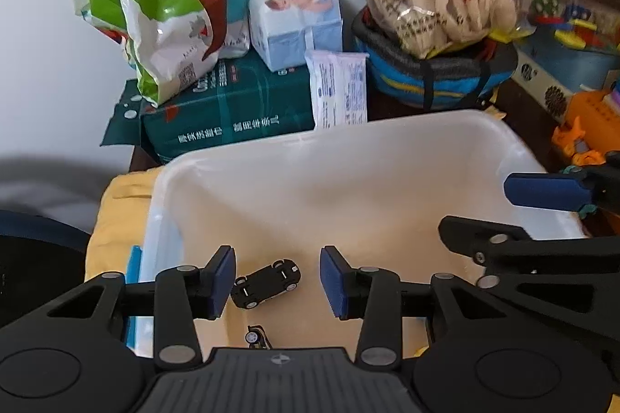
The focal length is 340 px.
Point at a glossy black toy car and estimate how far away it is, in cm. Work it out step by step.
Pixel: (266, 283)
Edges: (259, 269), (271, 298)
Size in pixels = sqrt((271 - 259)^2 + (298 - 269)^2) = 31 px
Actual size: about 2.9 cm
Distance = focal length * actual size / size in pixels = 340 * 2.9 / 31 = 31.8 cm
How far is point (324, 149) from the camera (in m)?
0.25
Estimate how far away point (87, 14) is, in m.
0.38
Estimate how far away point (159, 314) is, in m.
0.07
